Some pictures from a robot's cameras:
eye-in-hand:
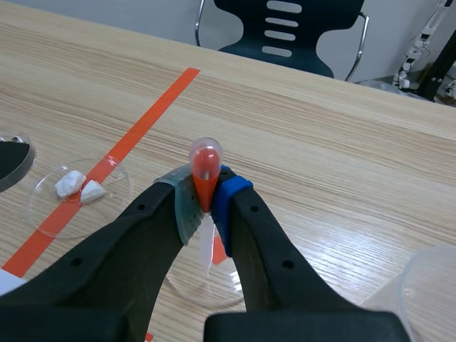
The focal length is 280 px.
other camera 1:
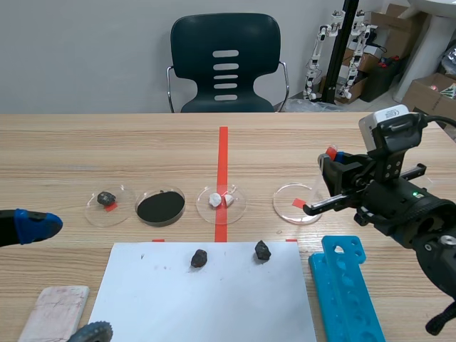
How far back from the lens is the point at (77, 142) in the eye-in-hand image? 12.0 inches.
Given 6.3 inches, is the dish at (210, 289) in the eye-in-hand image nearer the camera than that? No.
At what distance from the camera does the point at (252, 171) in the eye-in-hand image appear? 11.3 inches.
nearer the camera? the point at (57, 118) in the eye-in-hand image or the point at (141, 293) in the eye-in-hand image The point at (141, 293) in the eye-in-hand image.
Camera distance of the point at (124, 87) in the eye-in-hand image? 14.5 inches.
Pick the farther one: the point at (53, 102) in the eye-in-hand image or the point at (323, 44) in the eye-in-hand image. The point at (323, 44) in the eye-in-hand image.
